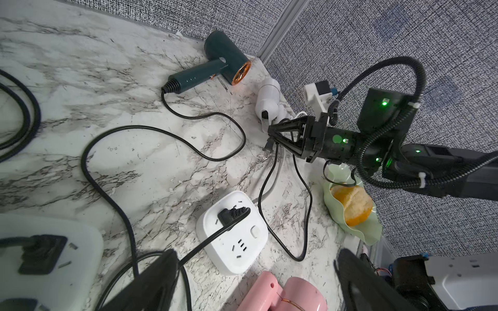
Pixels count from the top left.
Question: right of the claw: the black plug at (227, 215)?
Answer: no

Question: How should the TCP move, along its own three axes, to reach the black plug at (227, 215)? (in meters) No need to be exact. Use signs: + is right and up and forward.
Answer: -0.04, -0.09, 0.12

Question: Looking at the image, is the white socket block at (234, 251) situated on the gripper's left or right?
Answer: left

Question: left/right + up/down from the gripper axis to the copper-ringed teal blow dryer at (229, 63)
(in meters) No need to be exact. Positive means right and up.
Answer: -0.06, 0.09

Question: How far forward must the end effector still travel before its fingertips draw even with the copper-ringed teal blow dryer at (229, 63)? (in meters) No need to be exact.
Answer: 0.42

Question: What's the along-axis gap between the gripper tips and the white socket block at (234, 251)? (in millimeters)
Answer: 99

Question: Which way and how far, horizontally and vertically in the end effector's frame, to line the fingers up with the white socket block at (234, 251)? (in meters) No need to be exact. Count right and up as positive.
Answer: -0.03, -0.13

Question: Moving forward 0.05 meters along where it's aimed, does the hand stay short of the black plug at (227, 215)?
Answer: yes

